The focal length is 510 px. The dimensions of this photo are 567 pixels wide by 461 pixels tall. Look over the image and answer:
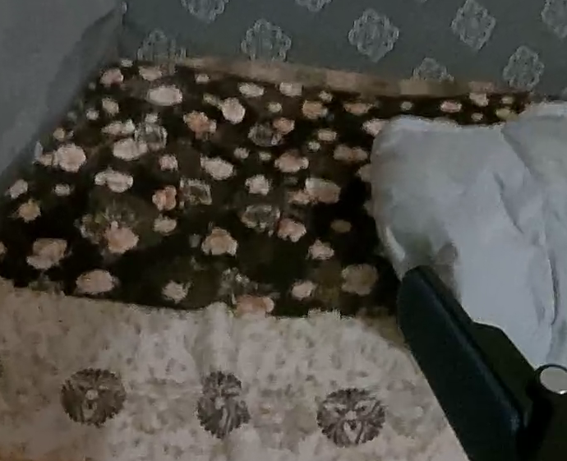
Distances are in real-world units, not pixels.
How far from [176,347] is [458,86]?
2.091 feet

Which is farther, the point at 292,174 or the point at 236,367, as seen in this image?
the point at 292,174

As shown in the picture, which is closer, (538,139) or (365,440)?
(365,440)

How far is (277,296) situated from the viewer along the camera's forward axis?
44.8 centimetres

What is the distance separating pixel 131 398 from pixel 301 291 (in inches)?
6.94

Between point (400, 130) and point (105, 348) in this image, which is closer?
point (105, 348)

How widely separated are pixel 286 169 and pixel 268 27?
31.9 cm

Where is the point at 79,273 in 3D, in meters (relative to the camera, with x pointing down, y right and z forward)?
(0.044, -0.188, 0.449)

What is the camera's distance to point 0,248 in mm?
441

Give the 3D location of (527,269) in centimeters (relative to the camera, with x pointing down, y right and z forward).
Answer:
(3.5, 18.1, 34.7)

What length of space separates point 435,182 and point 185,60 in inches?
21.30

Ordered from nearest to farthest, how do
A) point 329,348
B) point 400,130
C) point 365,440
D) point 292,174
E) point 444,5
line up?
1. point 365,440
2. point 329,348
3. point 400,130
4. point 292,174
5. point 444,5

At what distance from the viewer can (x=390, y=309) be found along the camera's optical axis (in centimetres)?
44.0

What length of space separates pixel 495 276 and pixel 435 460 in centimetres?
13.5

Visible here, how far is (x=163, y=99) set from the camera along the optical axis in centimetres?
68.1

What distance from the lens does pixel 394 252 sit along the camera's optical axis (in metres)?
0.39

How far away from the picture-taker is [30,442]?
0.30 m

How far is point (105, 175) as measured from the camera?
21.94 inches

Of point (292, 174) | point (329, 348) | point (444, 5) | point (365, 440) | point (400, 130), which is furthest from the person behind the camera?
point (444, 5)

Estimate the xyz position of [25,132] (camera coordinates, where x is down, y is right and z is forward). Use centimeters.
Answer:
(-11.0, -30.3, 53.8)

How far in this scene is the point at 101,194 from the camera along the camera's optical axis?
1.745 feet

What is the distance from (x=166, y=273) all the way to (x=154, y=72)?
0.39m

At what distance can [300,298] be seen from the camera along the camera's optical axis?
44.8 centimetres
